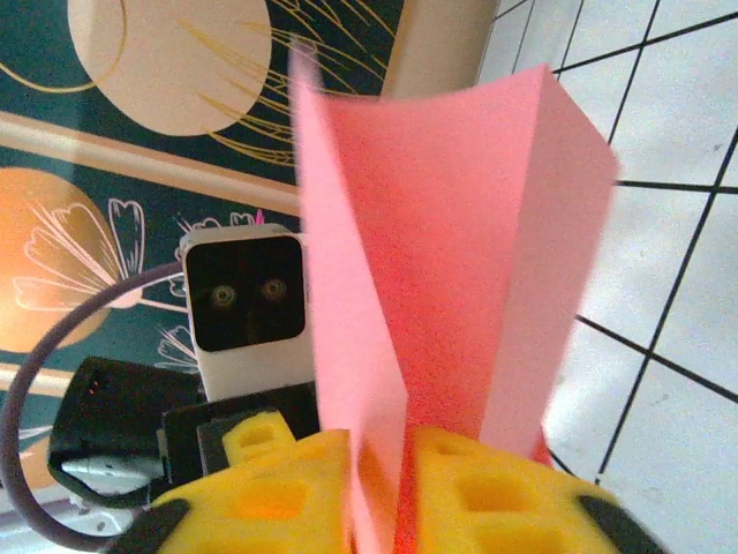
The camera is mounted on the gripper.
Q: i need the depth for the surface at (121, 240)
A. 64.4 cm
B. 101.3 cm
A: A. 64.4 cm
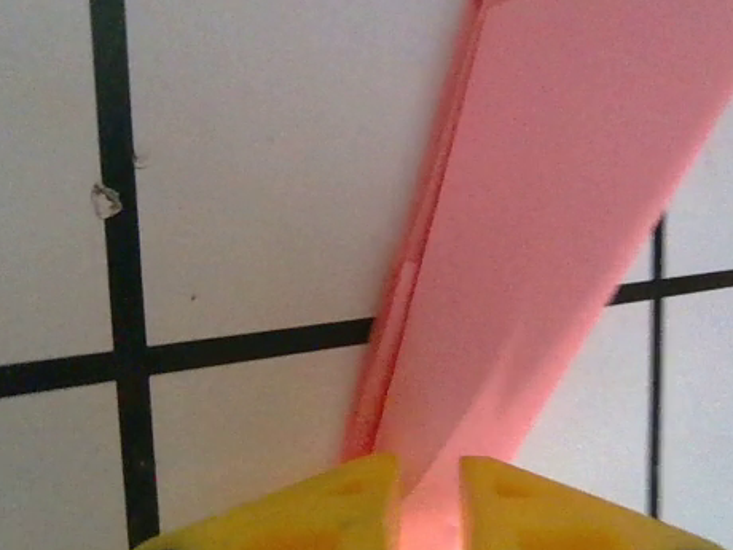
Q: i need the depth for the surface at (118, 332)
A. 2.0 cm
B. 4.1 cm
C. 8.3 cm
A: C. 8.3 cm
